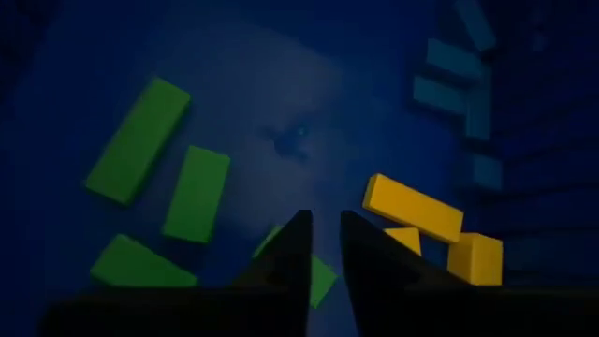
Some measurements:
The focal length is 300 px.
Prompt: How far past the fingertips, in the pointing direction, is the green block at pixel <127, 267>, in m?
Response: About 0.057 metres.

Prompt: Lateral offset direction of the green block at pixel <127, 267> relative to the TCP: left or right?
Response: Left.

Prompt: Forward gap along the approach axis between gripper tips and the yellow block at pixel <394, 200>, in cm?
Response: About 12.7 centimetres.

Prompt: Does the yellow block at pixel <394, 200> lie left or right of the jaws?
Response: Right.

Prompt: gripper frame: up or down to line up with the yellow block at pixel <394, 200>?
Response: Down.

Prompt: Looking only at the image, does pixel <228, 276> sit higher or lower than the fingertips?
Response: Lower.

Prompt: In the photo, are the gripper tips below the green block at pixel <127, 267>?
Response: No.

